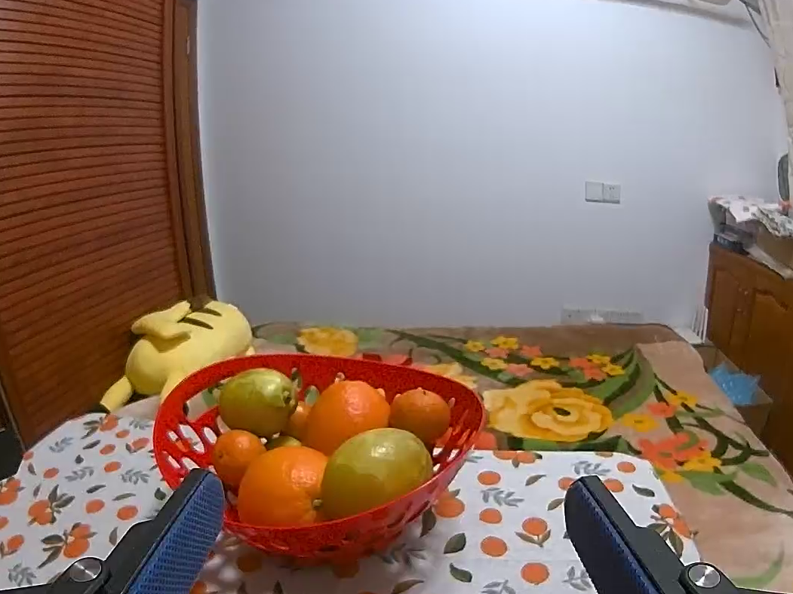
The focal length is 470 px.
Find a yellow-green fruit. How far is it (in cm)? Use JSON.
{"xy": [375, 467], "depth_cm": 25.5}
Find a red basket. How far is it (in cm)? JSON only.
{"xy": [182, 444], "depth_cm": 33.8}
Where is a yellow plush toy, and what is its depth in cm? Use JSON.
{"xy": [182, 338], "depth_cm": 104.6}
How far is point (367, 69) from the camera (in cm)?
188.2
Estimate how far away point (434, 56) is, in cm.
181.0
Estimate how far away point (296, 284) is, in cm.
235.4
